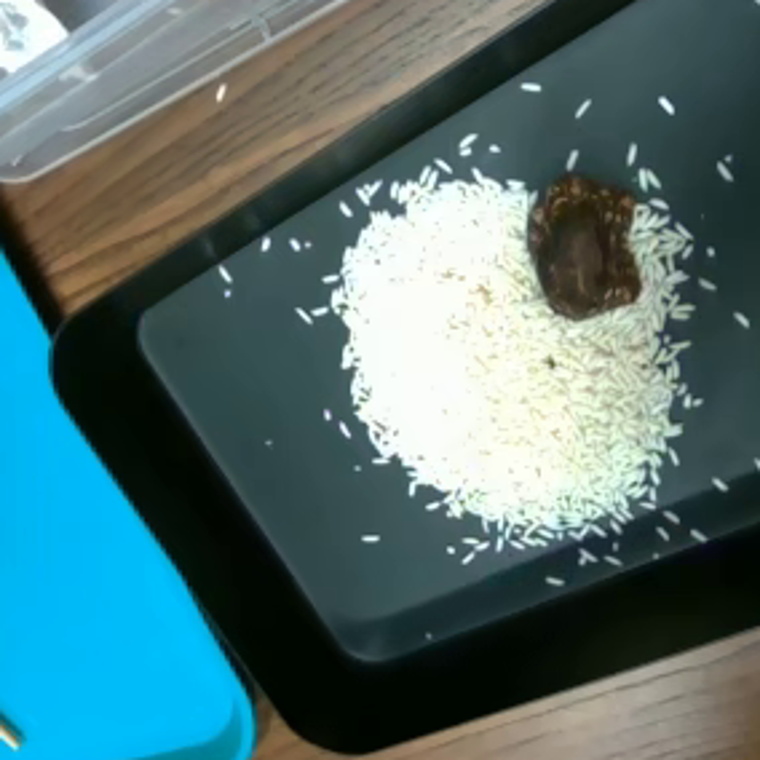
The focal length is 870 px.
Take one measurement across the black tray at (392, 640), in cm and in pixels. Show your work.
True size ~ 19.4 cm
Edge pixels: (439, 76), (688, 647)
Size in pixels = sqrt((688 - 439)**2 + (647 - 76)**2) = 623 px
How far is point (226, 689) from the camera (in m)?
0.373
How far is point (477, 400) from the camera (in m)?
0.295
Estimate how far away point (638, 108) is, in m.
0.253
